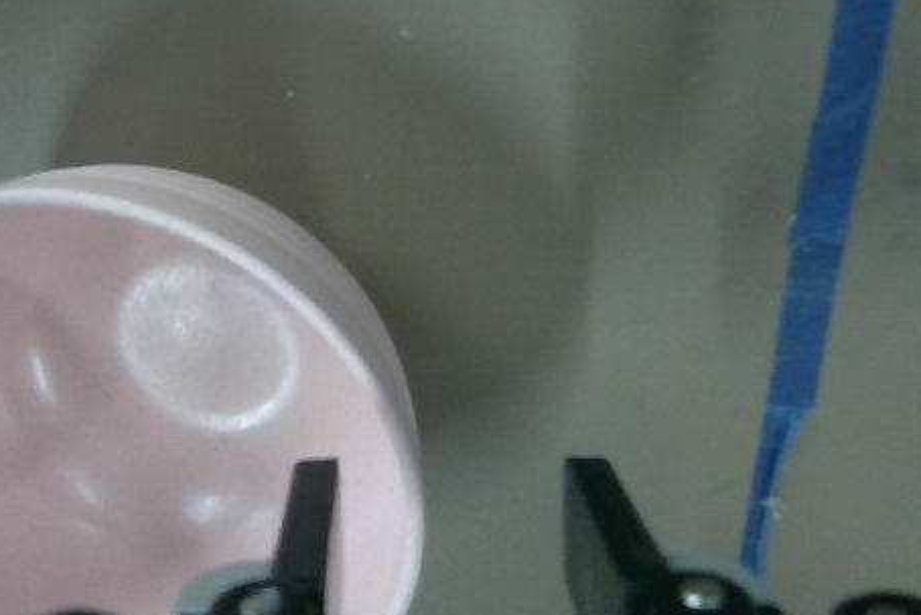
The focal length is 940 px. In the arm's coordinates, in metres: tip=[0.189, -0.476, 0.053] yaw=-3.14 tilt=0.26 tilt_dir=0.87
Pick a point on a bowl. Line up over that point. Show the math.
Bowl: pixel (78, 368)
Spot straight below the gripper: (476, 363)
Error right in the image ~ -0.098 m
Error up in the image ~ -0.009 m
Image right, in the arm's axes = (cos(yaw), sin(yaw)) = (cos(-3.14), sin(-3.14)) = (-1.000, -0.002)
Image up, in the arm's axes = (-sin(yaw), cos(yaw)) = (0.002, -1.000)
Move = error right * image right + error up * image up = -0.098 * (-1.000, -0.002) + (-0.009) * (0.002, -1.000) = (0.098, 0.009) m
Target = tip + move = (0.189, -0.476) + (0.098, 0.009) = (0.287, -0.467) m
Distance to move = sqrt(0.098**2 + 0.009**2) = 0.098 m
Lined up before moving (within 0.02 m)? 0.098 >= 0.02, so no
